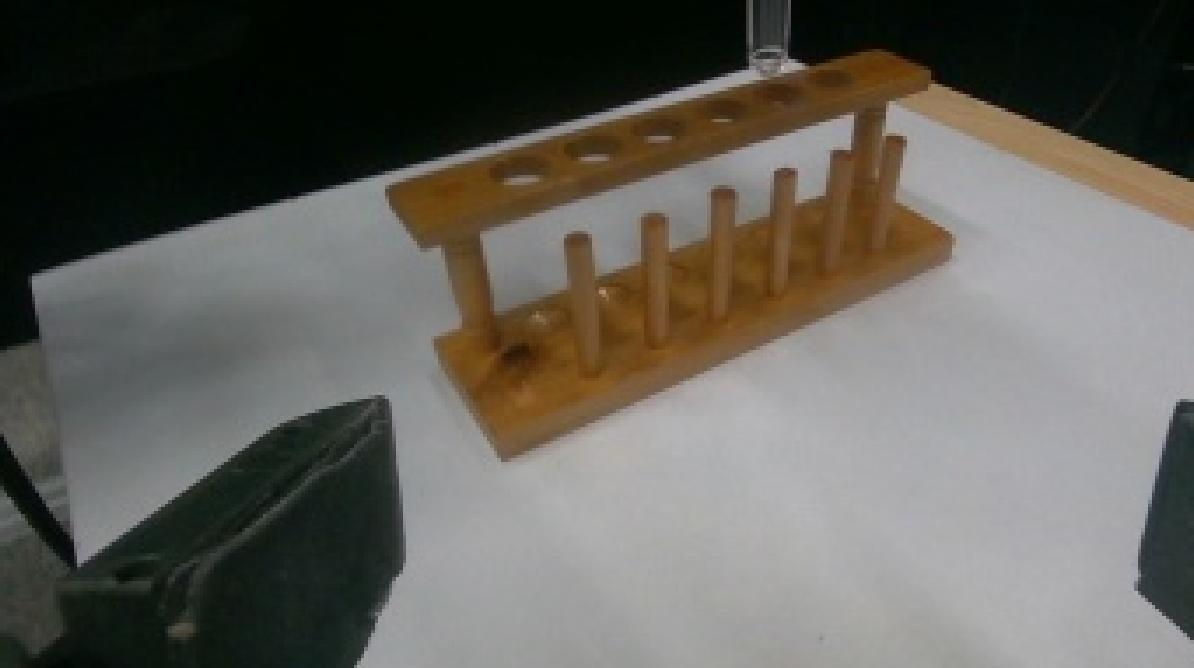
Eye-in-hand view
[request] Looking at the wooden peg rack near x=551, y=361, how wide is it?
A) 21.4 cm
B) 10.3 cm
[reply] B
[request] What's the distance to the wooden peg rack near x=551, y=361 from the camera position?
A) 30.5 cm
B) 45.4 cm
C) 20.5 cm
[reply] A
